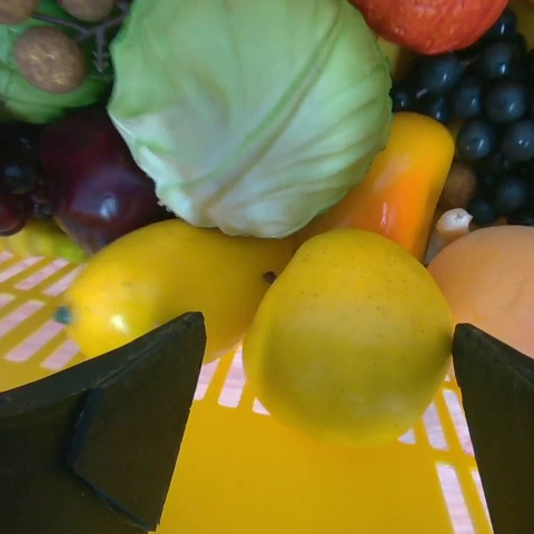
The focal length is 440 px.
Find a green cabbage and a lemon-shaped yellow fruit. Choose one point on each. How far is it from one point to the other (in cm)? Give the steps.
Green cabbage: at (249, 110), depth ≈ 12.7 cm
Lemon-shaped yellow fruit: at (154, 292), depth ≈ 14.8 cm
Offset in the image plane ≈ 6.5 cm
Depth offset = 14.8 − 12.7 = 2.1 cm
Straight-line distance = √(offset in the image plane² + depth offset²) = √(6.5² + 2.1²) = 6.8 cm
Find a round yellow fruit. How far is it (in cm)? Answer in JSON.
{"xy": [348, 334], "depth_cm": 13.4}
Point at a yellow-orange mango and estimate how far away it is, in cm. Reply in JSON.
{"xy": [393, 188], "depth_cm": 19.9}
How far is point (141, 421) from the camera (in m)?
0.101
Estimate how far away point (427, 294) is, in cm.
14.8
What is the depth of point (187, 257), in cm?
15.8
